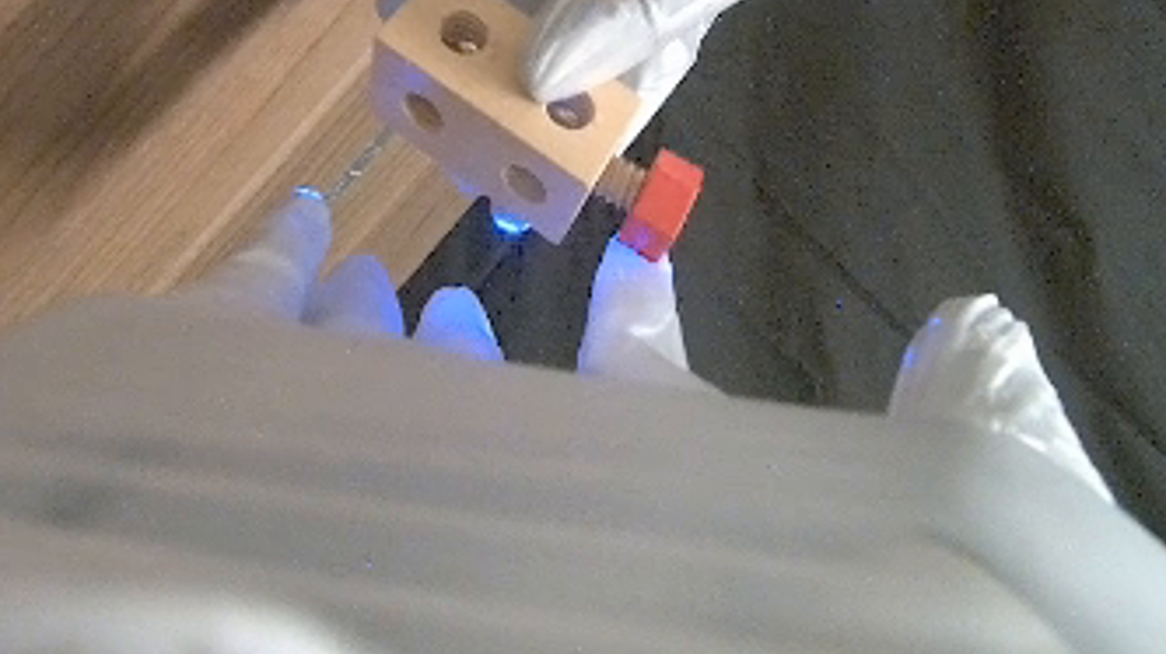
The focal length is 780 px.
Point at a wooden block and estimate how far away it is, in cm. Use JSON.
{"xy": [554, 152], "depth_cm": 19.4}
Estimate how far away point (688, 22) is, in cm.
19.3
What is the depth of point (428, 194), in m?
0.581
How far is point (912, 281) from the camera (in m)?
0.706
